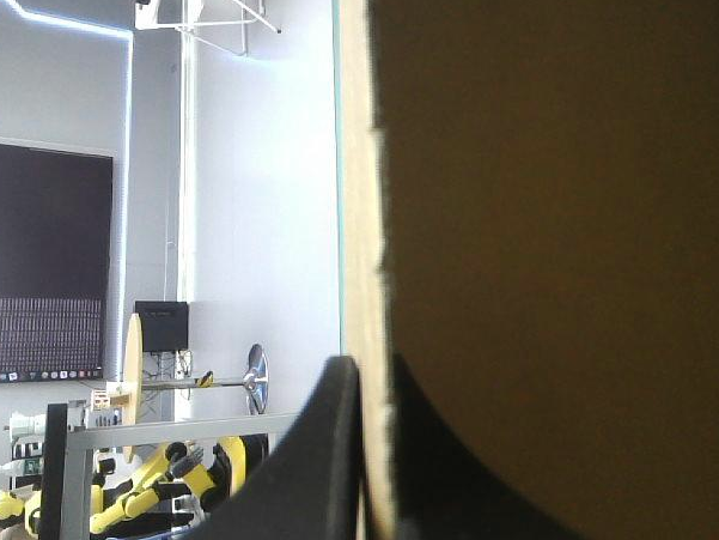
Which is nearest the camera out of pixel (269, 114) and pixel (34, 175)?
Pixel (269, 114).
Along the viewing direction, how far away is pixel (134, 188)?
13.3 ft.
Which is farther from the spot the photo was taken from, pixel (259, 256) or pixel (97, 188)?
Pixel (97, 188).
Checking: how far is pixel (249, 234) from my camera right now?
11.0 ft.
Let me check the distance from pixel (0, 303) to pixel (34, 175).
2.7 ft.
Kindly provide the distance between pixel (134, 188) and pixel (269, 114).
4.6 ft.
